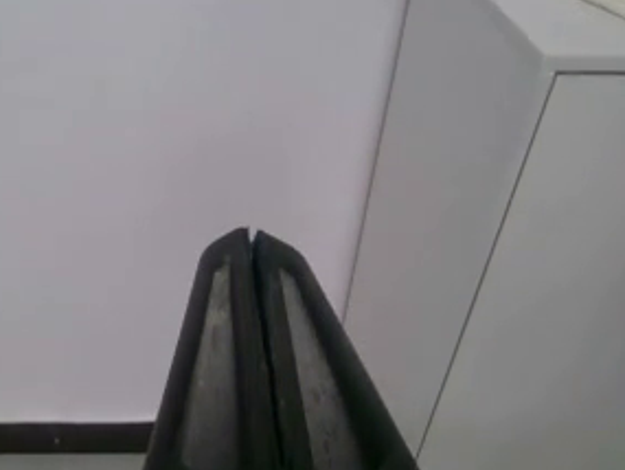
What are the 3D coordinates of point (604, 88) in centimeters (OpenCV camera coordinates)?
(14.5, -7.3, 39.6)

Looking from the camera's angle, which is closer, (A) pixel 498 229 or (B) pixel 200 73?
(A) pixel 498 229

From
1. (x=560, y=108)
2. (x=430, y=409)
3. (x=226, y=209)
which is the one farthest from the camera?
(x=226, y=209)

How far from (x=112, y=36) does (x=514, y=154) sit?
1.085ft

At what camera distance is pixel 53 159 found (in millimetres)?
614

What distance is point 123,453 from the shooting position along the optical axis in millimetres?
847

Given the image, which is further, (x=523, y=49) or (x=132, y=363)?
(x=132, y=363)

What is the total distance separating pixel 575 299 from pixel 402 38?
0.242 meters

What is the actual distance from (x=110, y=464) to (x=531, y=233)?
61.3 cm

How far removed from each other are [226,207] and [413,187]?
0.189 meters

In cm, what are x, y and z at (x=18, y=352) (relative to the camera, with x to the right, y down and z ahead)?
(-32.0, 12.7, 73.0)

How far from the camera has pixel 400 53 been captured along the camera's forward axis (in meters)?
0.595

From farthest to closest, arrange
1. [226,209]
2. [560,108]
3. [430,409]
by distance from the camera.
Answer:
[226,209]
[430,409]
[560,108]

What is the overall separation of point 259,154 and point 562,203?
0.951 feet

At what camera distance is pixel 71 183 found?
62.9 cm

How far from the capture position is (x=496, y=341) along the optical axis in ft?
1.645

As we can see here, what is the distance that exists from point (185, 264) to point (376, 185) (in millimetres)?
200

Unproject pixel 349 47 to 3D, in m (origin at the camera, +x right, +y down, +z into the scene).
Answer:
(0.027, -0.153, 0.610)

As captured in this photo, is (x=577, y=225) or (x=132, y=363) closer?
(x=577, y=225)

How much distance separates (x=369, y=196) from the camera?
0.682 m

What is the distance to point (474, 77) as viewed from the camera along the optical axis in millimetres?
460

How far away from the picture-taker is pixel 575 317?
50.0 centimetres

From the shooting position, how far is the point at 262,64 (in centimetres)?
60.5
